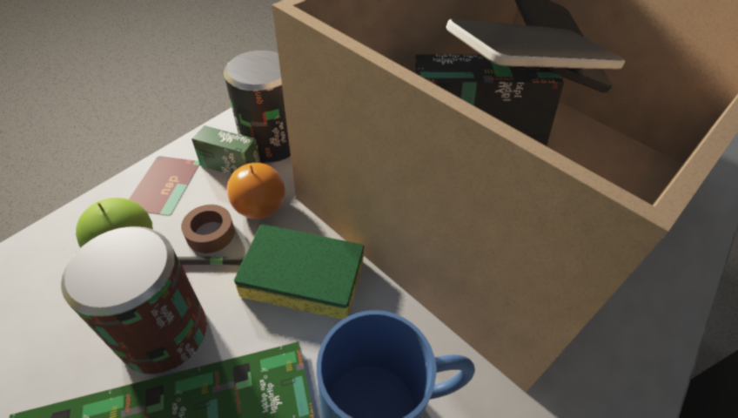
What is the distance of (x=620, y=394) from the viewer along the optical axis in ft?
1.242

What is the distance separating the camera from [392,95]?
0.297 m

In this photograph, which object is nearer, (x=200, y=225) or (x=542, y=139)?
(x=542, y=139)

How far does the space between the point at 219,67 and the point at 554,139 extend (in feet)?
4.903

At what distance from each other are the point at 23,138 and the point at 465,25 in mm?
1596

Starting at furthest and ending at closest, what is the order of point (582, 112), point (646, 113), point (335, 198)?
point (582, 112), point (646, 113), point (335, 198)

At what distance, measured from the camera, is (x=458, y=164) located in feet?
0.943

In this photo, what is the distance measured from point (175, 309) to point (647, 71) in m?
0.574

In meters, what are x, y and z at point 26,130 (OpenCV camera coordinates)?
(-1.118, -0.257, 1.468)

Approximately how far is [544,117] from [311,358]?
0.308 meters

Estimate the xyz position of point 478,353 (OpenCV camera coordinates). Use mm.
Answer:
(96, 128, 397)

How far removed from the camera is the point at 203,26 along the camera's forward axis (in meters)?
1.947

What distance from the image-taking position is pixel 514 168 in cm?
25.6

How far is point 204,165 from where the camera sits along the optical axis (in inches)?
20.93

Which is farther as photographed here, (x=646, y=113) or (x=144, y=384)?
(x=646, y=113)

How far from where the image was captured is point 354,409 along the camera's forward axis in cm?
35.8

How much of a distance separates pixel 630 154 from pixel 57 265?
66.5cm

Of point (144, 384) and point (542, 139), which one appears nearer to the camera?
point (144, 384)

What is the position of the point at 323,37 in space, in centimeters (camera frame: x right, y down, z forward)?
(-3.2, -12.1, 31.7)

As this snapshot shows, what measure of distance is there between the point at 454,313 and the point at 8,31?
2.296 m

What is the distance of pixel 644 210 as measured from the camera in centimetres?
21.8

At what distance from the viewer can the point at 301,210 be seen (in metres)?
0.497

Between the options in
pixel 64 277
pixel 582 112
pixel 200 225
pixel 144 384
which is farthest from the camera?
pixel 582 112
